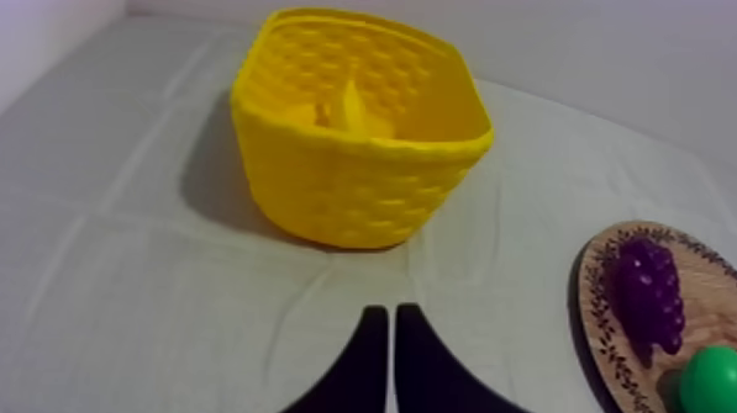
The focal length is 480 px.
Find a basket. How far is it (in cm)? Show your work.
Pixel: (348, 185)
Edges: (232, 101), (476, 162)
Size in the image = √((476 - 232)² + (162 - 101)²) = 252 px
Physical size ≈ 18.0 cm
Distance from the camera = focal length · physical size / size in the image = 480 · 18.0 / 252 = 34.3 cm
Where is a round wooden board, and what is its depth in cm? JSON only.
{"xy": [728, 319], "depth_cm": 43.1}
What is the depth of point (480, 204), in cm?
48.2
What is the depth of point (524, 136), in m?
0.617
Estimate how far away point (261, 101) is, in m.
0.418
